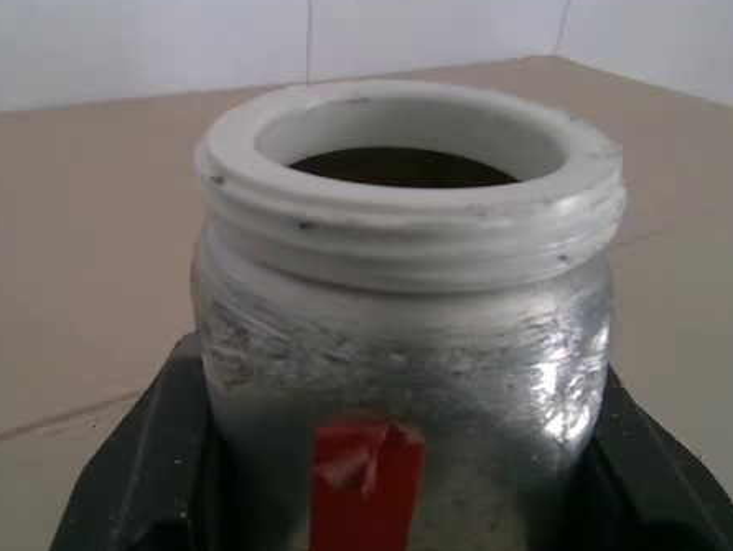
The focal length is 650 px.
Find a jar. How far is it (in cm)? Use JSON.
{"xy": [443, 312], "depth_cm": 5.4}
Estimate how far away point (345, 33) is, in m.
0.658
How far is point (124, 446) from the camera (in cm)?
6.4
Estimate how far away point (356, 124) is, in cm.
7.0
